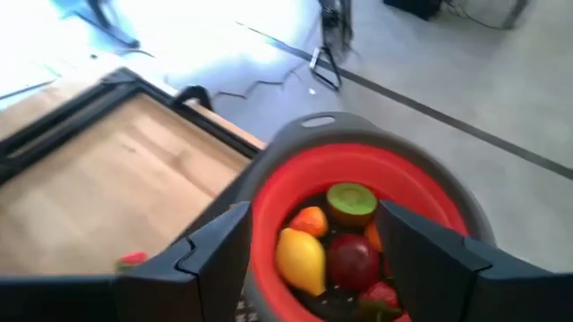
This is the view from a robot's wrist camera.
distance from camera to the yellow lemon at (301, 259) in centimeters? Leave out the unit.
25.0
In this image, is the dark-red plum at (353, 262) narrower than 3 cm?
Nope.
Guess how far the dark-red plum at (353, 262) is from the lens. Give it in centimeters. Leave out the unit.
24.4
